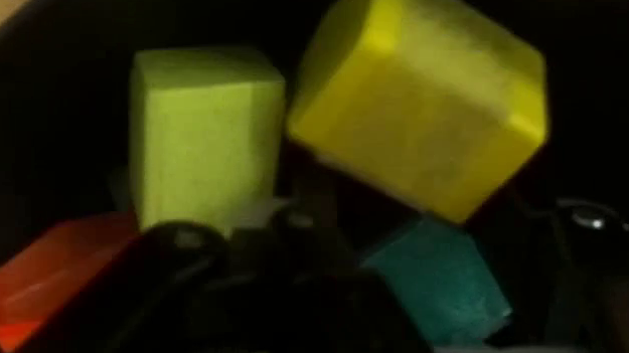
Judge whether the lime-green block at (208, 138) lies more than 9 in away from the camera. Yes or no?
No.
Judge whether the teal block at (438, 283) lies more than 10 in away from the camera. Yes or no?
No.
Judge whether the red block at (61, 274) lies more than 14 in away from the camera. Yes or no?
No.
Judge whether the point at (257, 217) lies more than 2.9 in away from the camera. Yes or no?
Yes.
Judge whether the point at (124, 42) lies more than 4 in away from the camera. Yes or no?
Yes.
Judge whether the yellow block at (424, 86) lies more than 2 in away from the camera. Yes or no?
Yes.
